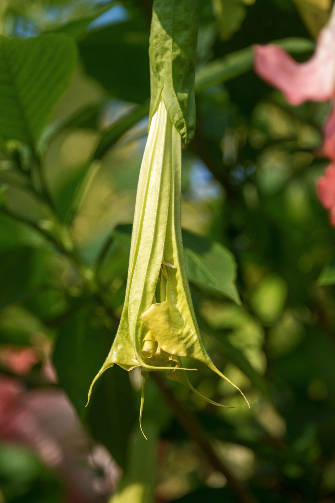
1. Work out how far the green leaf near column 242, row 63 is from the camera's viewpoint.
474 mm
2. How far does the camera sit from the point at column 45, row 78?
448 mm
3. I'm wondering how far the point at column 45, row 78 is from the green leaf near column 242, row 63.
134 mm
4. Does the trumpet-shaped flower tube appear deeper in the image than the point at column 28, row 82?
No
5. How far would I have to move to get from the trumpet-shaped flower tube near column 162, row 264 to the point at column 142, row 209 in a straight line?
29 mm
6. Depth estimate for the point at column 219, row 49, please.
575 mm
